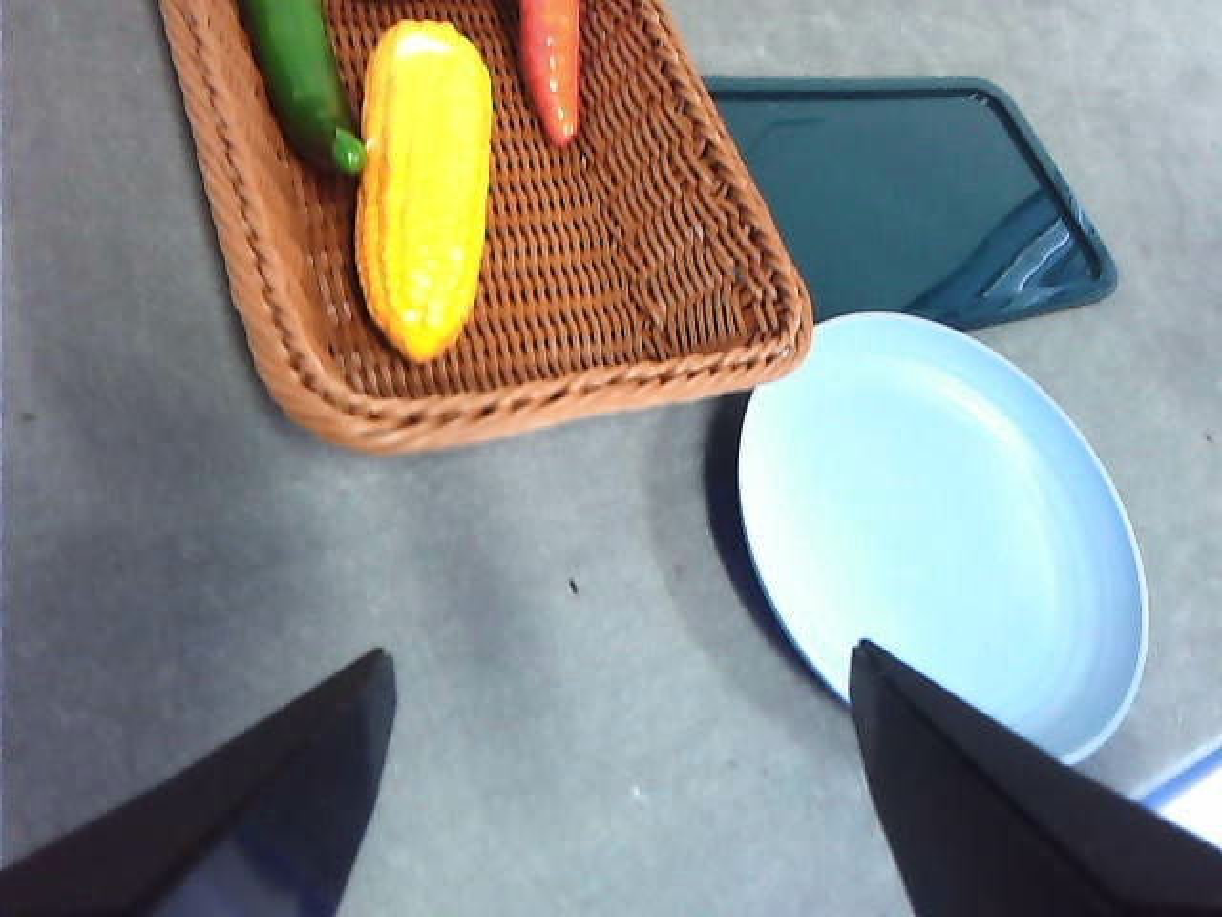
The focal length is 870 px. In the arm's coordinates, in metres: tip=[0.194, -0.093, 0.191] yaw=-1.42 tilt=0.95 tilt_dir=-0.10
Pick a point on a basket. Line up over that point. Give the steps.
Basket: pixel (642, 285)
Going straight down, the gripper lands at: (445, 845)
Offset right in the picture ≈ 0.057 m
Offset up in the picture ≈ 0.218 m
Picture right, in the arm's axes = (cos(yaw), sin(yaw)) = (cos(-1.42), sin(-1.42)) = (0.150, -0.989)
Picture up, in the arm's axes = (-sin(yaw), cos(yaw)) = (0.989, 0.150)
Move = offset right × picture right + offset up × picture up = 0.057 × (0.150, -0.989) + 0.218 × (0.989, 0.150) = (0.224, -0.024) m
New position = tip + move = (0.194, -0.093) + (0.224, -0.024) = (0.418, -0.117) m
Distance to move = √(0.224² + (-0.024)²) = 0.225 m
Already lined up (within 0.02 m)? 0.225 ≥ 0.02, so no
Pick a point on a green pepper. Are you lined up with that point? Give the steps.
Green pepper: pixel (294, 52)
Going straight down, the gripper lands at: (445, 845)
Offset right in the picture ≈ -0.092 m
Offset up in the picture ≈ 0.265 m
Picture right, in the arm's axes = (cos(yaw), sin(yaw)) = (cos(-1.42), sin(-1.42)) = (0.150, -0.989)
Picture up, in the arm's axes = (-sin(yaw), cos(yaw)) = (0.989, 0.150)
Move = offset right × picture right + offset up × picture up = -0.092 × (0.150, -0.989) + 0.265 × (0.989, 0.150) = (0.248, 0.131) m
New position = tip + move = (0.194, -0.093) + (0.248, 0.131) = (0.442, 0.038) m
Distance to move = √(0.248² + 0.131²) = 0.280 m
Lined up (within 0.02 m)? 0.280 ≥ 0.02, so no
